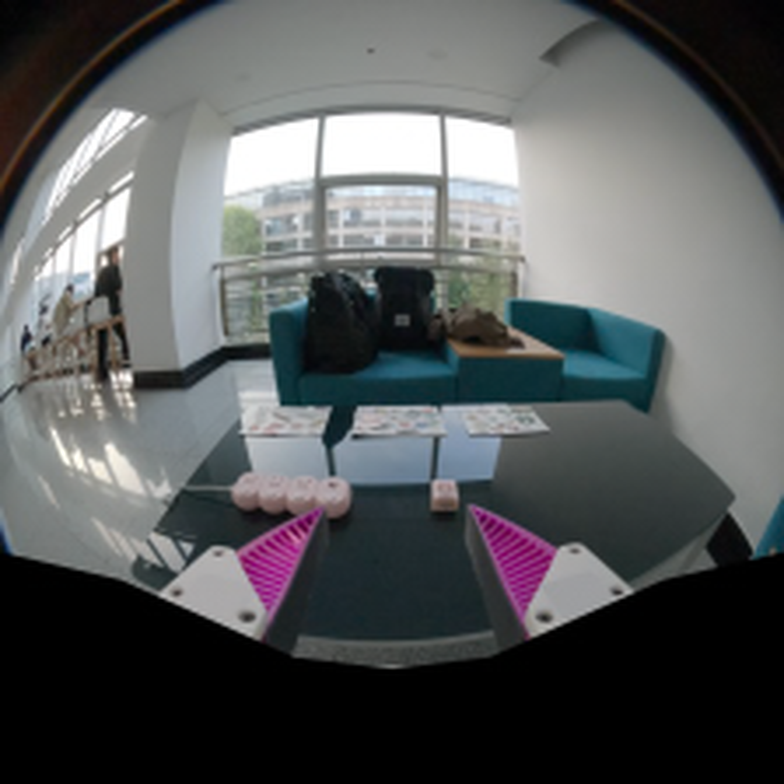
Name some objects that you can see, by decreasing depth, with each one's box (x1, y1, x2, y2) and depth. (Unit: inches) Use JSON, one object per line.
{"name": "teal sofa", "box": [504, 298, 665, 413], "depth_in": 56.3}
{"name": "black backpack", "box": [374, 266, 434, 350], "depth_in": 55.1}
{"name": "brown bag", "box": [434, 304, 522, 346], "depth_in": 44.8}
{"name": "wooden side table", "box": [444, 329, 564, 402], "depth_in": 42.5}
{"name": "black backpack", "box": [304, 273, 378, 374], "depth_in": 41.7}
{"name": "printed paper card", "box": [462, 406, 550, 438], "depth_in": 28.4}
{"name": "printed paper card", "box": [350, 406, 448, 438], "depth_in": 27.8}
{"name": "printed paper card", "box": [242, 406, 332, 438], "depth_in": 27.6}
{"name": "pink cube", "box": [430, 480, 458, 511], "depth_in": 17.3}
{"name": "pink cube", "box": [287, 476, 318, 514], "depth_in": 16.9}
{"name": "pink cube", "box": [315, 476, 354, 518], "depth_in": 16.7}
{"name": "pink cube", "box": [259, 472, 290, 514], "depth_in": 16.6}
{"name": "pink cube", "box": [231, 472, 266, 511], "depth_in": 16.6}

